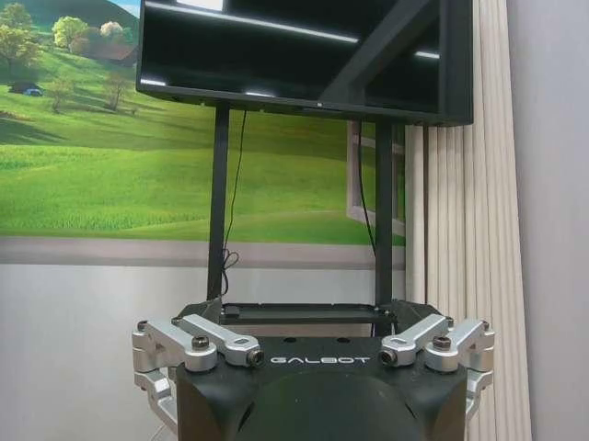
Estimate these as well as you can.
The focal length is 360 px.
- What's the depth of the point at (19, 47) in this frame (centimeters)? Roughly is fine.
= 113
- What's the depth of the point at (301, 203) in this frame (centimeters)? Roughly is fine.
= 121
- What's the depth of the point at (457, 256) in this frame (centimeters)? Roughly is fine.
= 113
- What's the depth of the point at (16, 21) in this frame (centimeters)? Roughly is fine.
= 114
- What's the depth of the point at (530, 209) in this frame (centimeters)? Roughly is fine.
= 116
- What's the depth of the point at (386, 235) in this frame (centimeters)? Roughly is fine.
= 112
